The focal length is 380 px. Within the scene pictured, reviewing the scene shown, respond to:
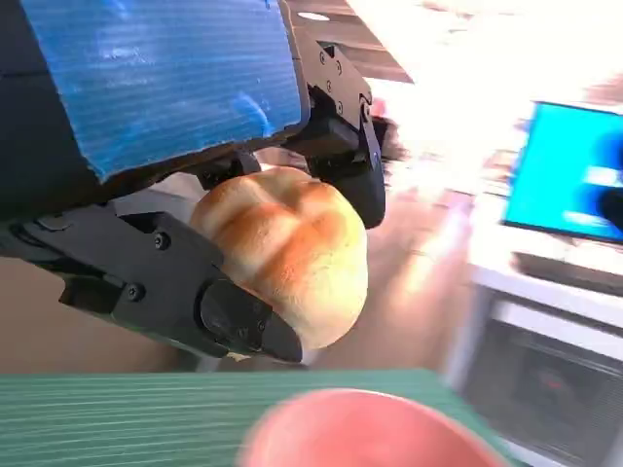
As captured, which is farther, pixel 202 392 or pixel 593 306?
pixel 593 306

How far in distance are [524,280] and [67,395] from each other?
987 mm

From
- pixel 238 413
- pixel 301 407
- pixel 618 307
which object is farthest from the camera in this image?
pixel 618 307

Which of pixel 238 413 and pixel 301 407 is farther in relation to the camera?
pixel 238 413

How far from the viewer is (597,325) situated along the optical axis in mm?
927

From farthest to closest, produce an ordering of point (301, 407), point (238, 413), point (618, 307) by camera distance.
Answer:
point (618, 307) > point (238, 413) > point (301, 407)

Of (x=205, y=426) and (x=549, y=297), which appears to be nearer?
(x=205, y=426)

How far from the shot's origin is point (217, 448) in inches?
14.47

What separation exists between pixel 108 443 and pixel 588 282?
3.727ft

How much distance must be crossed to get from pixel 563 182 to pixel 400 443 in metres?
0.999

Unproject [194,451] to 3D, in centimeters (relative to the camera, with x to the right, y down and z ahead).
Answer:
(-11.0, 20.4, 35.7)

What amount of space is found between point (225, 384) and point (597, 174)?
1097 mm

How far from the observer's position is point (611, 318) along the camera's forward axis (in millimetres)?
911

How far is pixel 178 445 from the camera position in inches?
14.21

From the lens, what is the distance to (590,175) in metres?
1.023

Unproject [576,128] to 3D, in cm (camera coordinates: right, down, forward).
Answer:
(71.5, -28.8, 101.4)

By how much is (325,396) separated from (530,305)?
0.864 meters

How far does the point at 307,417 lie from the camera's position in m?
0.306

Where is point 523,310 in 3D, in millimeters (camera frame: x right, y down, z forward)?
(555, 195, 987)

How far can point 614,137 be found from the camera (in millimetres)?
1003

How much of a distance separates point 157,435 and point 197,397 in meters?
0.066

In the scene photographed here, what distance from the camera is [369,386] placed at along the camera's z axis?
512mm

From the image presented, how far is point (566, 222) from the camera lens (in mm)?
1052
